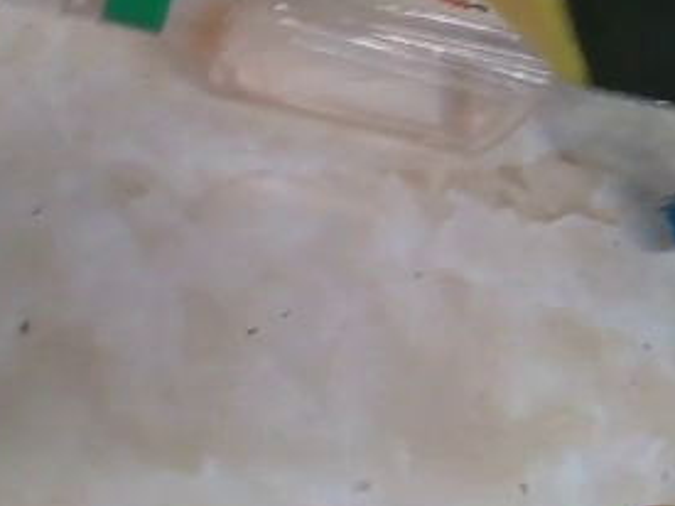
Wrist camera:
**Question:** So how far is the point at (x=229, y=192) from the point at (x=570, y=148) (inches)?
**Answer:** 5.0in

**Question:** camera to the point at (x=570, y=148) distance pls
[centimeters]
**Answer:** 35.2cm

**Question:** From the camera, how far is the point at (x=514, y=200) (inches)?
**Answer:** 13.2in

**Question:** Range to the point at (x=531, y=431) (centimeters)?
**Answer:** 30.9cm

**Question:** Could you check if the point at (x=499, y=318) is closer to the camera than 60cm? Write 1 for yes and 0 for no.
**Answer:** 1

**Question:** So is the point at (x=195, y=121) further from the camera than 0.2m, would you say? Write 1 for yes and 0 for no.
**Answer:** 1

